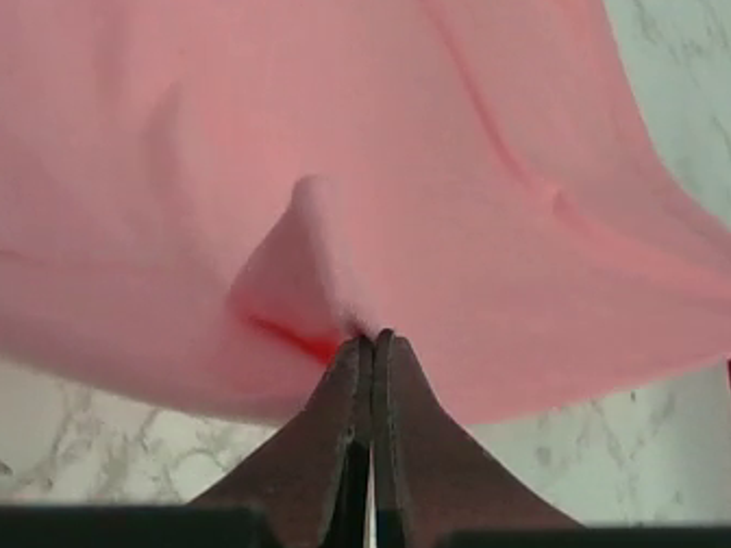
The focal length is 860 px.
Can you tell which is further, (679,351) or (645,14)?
(645,14)

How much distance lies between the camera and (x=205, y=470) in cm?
36.8

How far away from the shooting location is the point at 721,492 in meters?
0.599

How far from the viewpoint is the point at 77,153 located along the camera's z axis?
34.4 cm

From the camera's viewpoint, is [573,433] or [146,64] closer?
[146,64]

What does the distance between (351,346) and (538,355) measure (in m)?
0.338

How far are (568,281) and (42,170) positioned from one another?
290 millimetres

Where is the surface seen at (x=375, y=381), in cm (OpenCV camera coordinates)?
(0.1, 1.5, 12.1)

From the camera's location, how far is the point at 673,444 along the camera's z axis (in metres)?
0.575

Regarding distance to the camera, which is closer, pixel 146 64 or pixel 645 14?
pixel 146 64

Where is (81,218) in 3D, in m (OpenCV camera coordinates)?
(-0.112, -0.022, 0.338)

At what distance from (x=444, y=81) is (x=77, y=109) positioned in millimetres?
220

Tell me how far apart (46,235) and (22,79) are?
2.55 inches

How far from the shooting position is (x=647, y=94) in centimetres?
63.2

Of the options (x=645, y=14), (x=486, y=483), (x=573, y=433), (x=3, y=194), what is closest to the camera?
(x=486, y=483)

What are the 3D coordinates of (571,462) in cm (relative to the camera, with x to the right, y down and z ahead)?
(12.3, 11.2, 50.8)

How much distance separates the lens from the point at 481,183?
0.487 metres

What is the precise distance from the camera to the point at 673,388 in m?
0.584

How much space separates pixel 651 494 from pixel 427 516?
1.710ft

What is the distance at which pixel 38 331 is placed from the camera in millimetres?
316

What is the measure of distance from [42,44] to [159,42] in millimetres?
53

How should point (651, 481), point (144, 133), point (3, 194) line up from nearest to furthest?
point (3, 194), point (144, 133), point (651, 481)

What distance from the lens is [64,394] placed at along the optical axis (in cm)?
33.8
